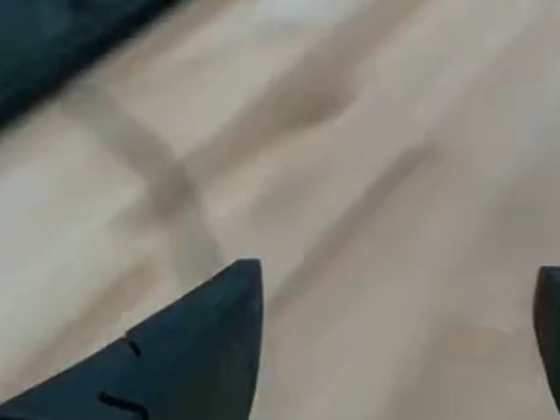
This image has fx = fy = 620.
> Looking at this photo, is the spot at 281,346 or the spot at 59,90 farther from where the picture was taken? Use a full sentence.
Comparing the spot at 281,346 with the spot at 59,90, the object at greater depth is the spot at 59,90.
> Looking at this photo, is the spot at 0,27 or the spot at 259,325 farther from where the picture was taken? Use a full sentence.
Comparing the spot at 0,27 with the spot at 259,325, the object at greater depth is the spot at 0,27.
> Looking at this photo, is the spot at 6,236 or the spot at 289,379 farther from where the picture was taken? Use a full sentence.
Comparing the spot at 6,236 with the spot at 289,379, the object at greater depth is the spot at 6,236.
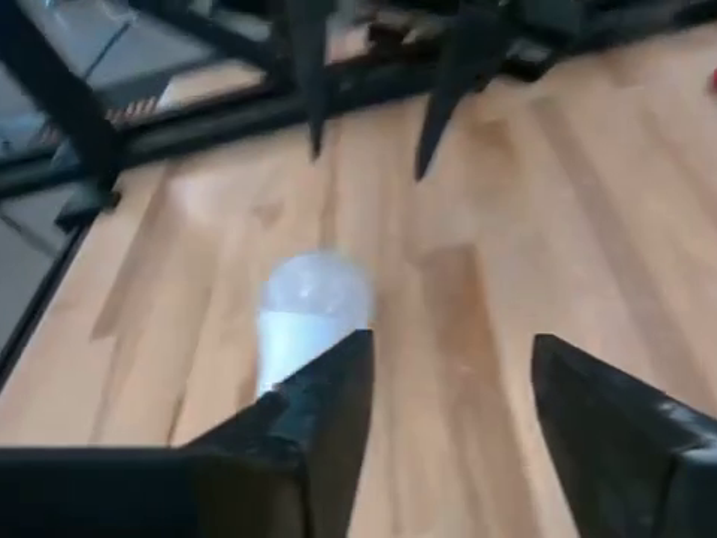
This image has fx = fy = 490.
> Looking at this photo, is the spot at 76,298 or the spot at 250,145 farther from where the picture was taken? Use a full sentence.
Comparing the spot at 76,298 with the spot at 250,145, the object at greater depth is the spot at 250,145.
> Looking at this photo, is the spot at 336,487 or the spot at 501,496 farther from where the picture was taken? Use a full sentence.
Comparing the spot at 336,487 with the spot at 501,496, the object at greater depth is the spot at 501,496.
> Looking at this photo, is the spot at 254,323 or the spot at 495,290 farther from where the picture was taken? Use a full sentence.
Comparing the spot at 254,323 with the spot at 495,290, the object at greater depth is the spot at 254,323.
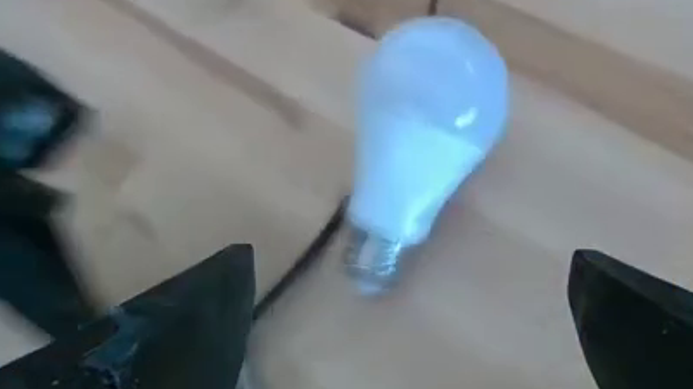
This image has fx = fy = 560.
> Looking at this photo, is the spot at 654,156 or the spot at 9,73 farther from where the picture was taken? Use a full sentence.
Comparing the spot at 654,156 with the spot at 9,73, the object at greater depth is the spot at 654,156.
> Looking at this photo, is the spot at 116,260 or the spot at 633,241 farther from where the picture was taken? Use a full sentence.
Comparing the spot at 116,260 with the spot at 633,241, the object at greater depth is the spot at 116,260.
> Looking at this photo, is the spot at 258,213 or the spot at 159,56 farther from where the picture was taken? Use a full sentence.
Comparing the spot at 258,213 with the spot at 159,56, the object at greater depth is the spot at 159,56.
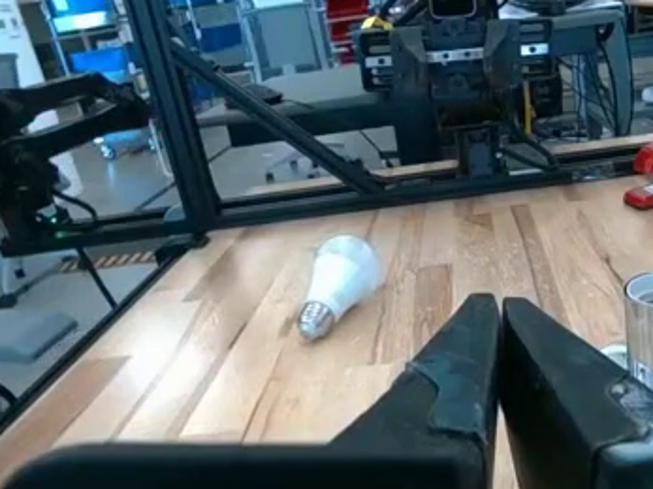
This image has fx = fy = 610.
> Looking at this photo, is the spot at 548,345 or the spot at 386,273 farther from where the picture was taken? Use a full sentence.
Comparing the spot at 548,345 with the spot at 386,273, the object at greater depth is the spot at 386,273.
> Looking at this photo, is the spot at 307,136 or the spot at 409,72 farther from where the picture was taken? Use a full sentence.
Comparing the spot at 307,136 with the spot at 409,72, the object at greater depth is the spot at 307,136.
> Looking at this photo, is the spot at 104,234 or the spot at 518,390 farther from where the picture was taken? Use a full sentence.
Comparing the spot at 104,234 with the spot at 518,390, the object at greater depth is the spot at 104,234.
